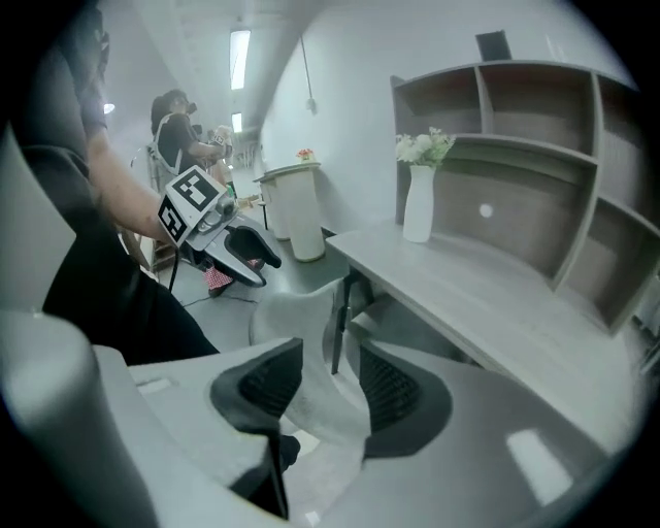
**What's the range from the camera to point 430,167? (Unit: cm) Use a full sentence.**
From where the picture was taken, point 430,167 is about 36 centimetres away.

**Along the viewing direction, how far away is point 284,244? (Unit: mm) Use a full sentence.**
Point 284,244 has a depth from the camera of 1789 millimetres.

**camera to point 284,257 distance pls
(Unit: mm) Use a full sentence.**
The distance between the lens and point 284,257 is 1528 millimetres.

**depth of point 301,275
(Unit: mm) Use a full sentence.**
Point 301,275 sits 1221 millimetres from the camera.

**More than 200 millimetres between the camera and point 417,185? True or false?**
true

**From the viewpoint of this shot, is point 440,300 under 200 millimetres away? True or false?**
false

